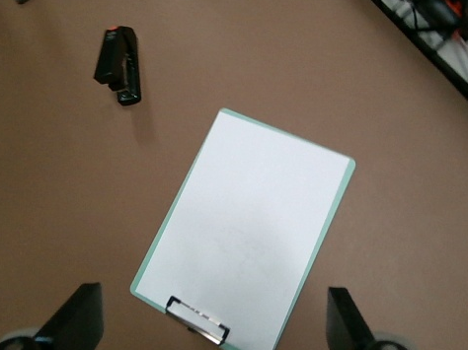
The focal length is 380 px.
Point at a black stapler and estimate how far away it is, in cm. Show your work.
Pixel: (119, 66)
Opposite edges: (113, 28), (119, 103)
Size in pixels = √((119 - 113)² + (103 - 28)²) = 75 px
True size ≈ 12.1 cm
Depth = focal length × true size / size in pixels = 380 × 12.1 / 75 = 61.3 cm
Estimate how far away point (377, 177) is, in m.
0.528
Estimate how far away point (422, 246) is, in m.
0.494
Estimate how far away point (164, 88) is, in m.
0.634
